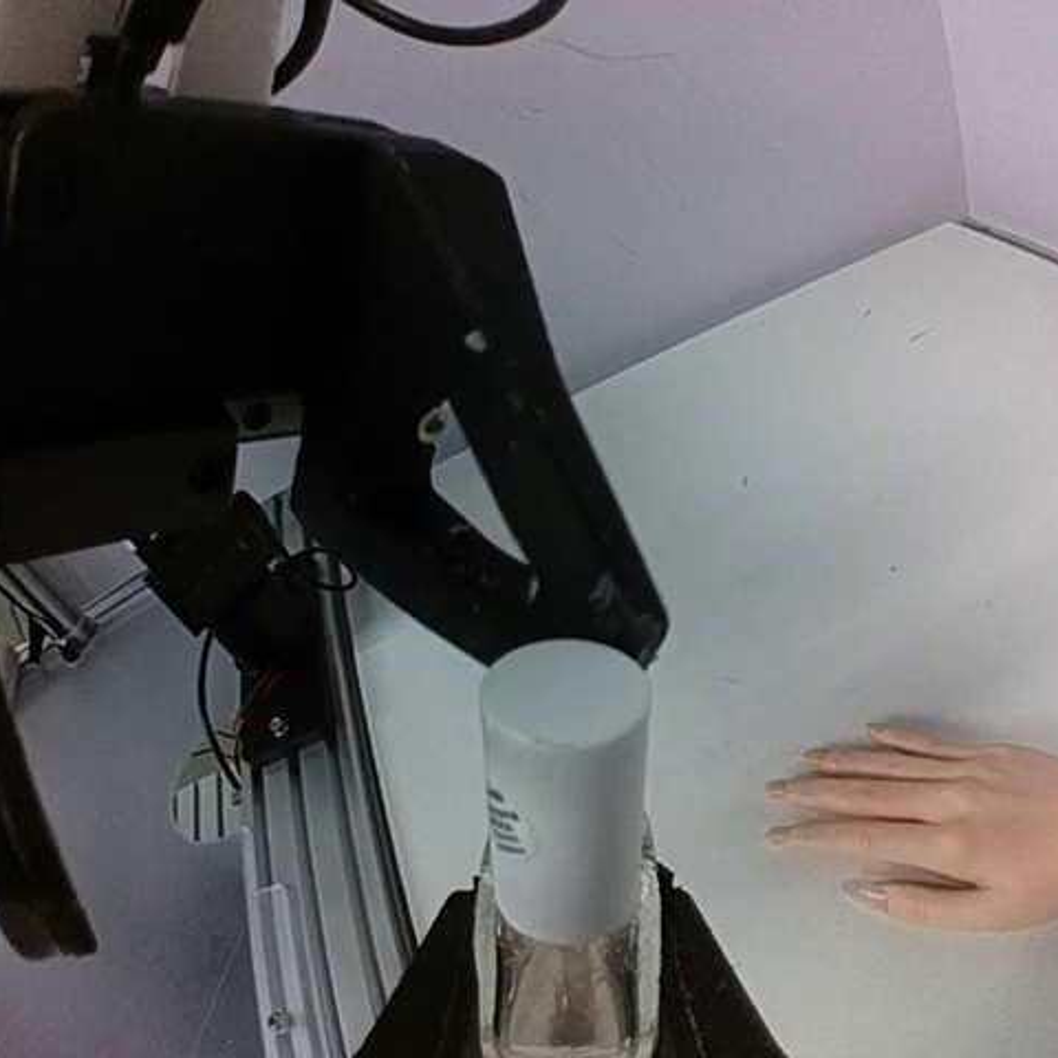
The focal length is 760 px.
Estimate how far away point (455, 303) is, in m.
0.091
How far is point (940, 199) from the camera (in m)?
0.718
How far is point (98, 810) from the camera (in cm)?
48.7
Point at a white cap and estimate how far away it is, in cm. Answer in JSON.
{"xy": [567, 706], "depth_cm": 6.7}
